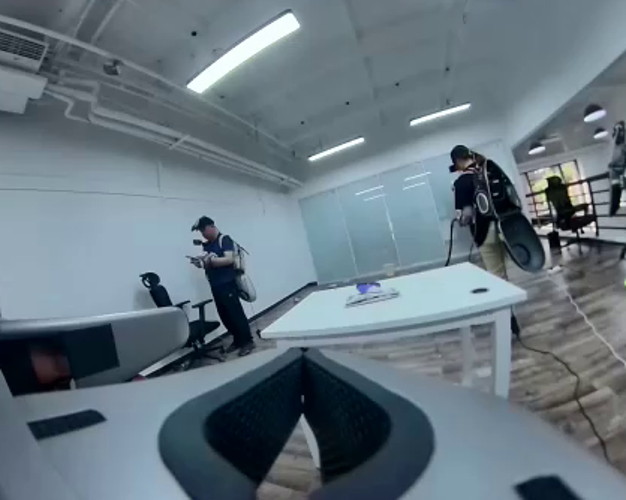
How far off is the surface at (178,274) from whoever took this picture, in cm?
Approximately 261.8 centimetres.
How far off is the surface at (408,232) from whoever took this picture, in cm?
Approximately 492.3 centimetres.
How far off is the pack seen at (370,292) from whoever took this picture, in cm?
Approximately 90.0 centimetres.
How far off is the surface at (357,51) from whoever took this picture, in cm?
Approximately 263.5 centimetres.
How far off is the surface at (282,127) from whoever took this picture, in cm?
Approximately 449.5 centimetres.
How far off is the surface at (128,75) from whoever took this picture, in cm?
Approximately 173.5 centimetres.
